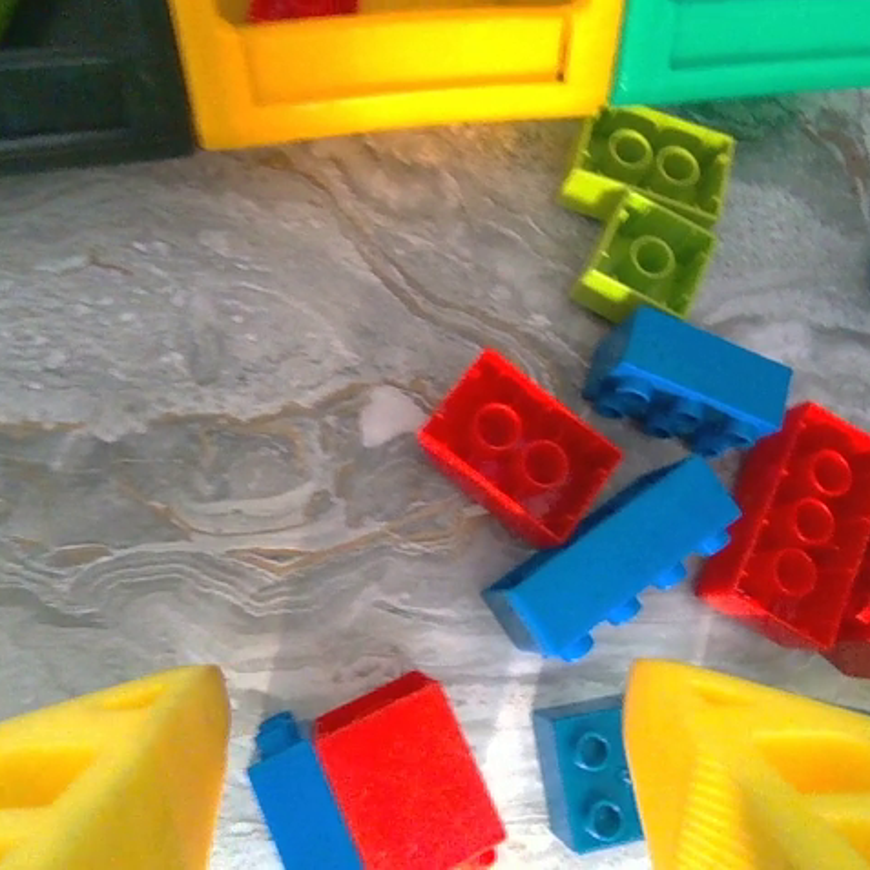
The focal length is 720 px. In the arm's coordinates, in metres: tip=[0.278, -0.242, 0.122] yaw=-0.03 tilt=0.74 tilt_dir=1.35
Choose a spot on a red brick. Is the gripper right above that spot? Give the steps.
Red brick: at (407, 770)
Where the gripper would land: (354, 669)
Error right in the picture ≈ 0.010 m
Error up in the picture ≈ -0.021 m
Picture right, in the arm's axes = (cos(yaw), sin(yaw)) = (cos(-0.03), sin(-0.03)) = (1.000, -0.030)
Picture up, in the arm's axes = (-sin(yaw), cos(yaw)) = (0.030, 1.000)
Move = error right × picture right + error up × picture up = 0.010 × (1.000, -0.030) + (-0.021) × (0.030, 1.000) = (0.009, -0.021) m
Goal = tip + move = (0.278, -0.242) + (0.009, -0.021) = (0.287, -0.263) m
Distance to move = √(0.009² + (-0.021)²) = 0.023 m
Lined up (within 0.02 m)? 0.023 ≥ 0.02, so no
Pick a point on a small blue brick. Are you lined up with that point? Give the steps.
Small blue brick: at (586, 776)
Where the gripper would land: (354, 669)
Error right in the picture ≈ 0.057 m
Error up in the picture ≈ -0.025 m
Picture right, in the arm's axes = (cos(yaw), sin(yaw)) = (cos(-0.03), sin(-0.03)) = (1.000, -0.030)
Picture up, in the arm's axes = (-sin(yaw), cos(yaw)) = (0.030, 1.000)
Move = error right × picture right + error up × picture up = 0.057 × (1.000, -0.030) + (-0.025) × (0.030, 1.000) = (0.056, -0.027) m
Goal = tip + move = (0.278, -0.242) + (0.056, -0.027) = (0.334, -0.269) m
Distance to move = √(0.056² + (-0.027)²) = 0.062 m
Lined up (within 0.02 m)? 0.062 ≥ 0.02, so no
